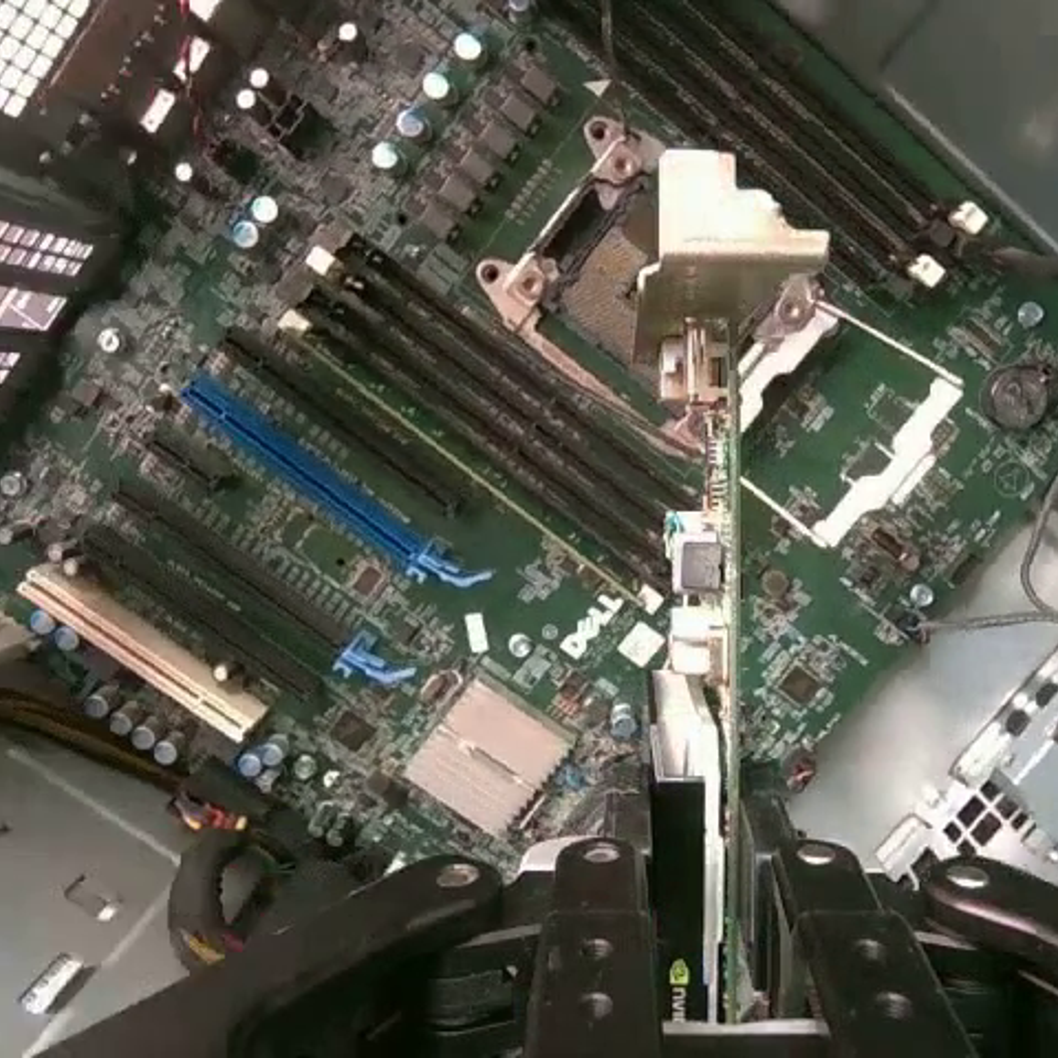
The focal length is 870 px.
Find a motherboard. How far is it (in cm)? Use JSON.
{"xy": [331, 523], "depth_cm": 29.0}
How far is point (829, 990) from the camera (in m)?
0.079
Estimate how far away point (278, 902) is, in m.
0.260
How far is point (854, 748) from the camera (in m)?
0.329
